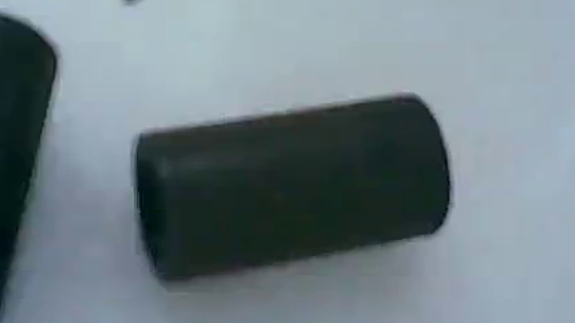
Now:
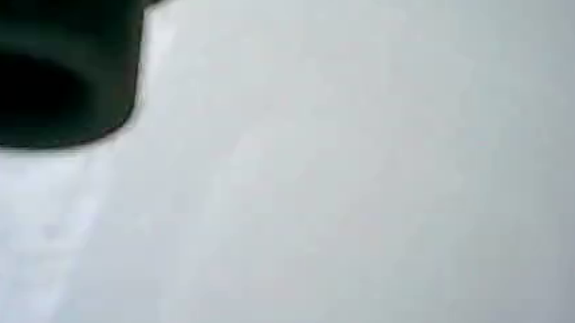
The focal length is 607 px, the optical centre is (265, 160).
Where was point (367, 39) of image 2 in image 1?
[543, 317]
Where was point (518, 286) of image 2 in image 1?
out of view
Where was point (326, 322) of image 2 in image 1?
out of view
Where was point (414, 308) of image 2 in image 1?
out of view
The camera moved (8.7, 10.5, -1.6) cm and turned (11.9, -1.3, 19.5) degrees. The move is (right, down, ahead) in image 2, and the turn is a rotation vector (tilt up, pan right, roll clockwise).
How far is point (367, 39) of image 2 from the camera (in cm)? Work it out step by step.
Match in image 1: (543, 317)
Lens distortion: small
With the camera's turn undone = (543, 317) rotated by (-11.9, 1.3, -19.5) degrees = (639, 345)
Shift in y = 345 - 39 = 306 px
Pixels from centre = 345 - 160 = 185 px
Depth = (focal length * move down - pixels from centre * move ahead) / shift = (607 * 10.5 - 185 * (-1.6)) / 306 = (6373.5 - (-296)) / 306 = 6669.5 / 306 = 21.8 cm
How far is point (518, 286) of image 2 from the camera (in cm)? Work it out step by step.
Match in image 1: out of view, so can't triangulate
Depth ≈ 24.2 cm
